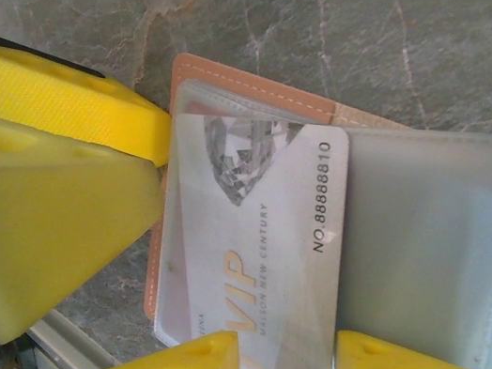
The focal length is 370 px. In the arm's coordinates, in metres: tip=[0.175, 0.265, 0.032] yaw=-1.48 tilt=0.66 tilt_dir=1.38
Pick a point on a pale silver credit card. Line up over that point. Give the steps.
Pale silver credit card: at (262, 182)
Spot straight below the gripper: (304, 334)
Offset right in the picture ≈ -0.013 m
Offset up in the picture ≈ 0.039 m
Picture right, in the arm's axes = (cos(yaw), sin(yaw)) = (cos(-1.48), sin(-1.48)) = (0.091, -0.996)
Picture up, in the arm's axes = (-sin(yaw), cos(yaw)) = (0.996, 0.091)
Move = offset right * picture right + offset up * picture up = -0.013 * (0.091, -0.996) + 0.039 * (0.996, 0.091) = (0.038, 0.016) m
New position = tip + move = (0.175, 0.265) + (0.038, 0.016) = (0.213, 0.281) m
Length of the move = sqrt(0.038^2 + 0.016^2) = 0.041 m
Lined up to begin with (within 0.02 m)? 0.041 >= 0.02, so no
